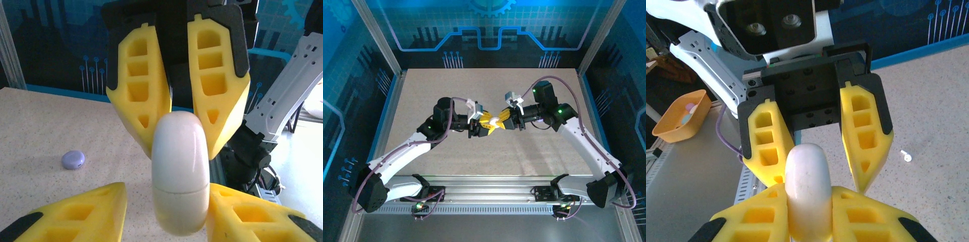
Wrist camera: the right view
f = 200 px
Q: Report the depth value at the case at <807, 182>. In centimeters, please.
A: 7.8 cm
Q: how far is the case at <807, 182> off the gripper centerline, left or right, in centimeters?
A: left: 0.2 cm
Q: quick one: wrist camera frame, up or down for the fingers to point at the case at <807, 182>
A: up
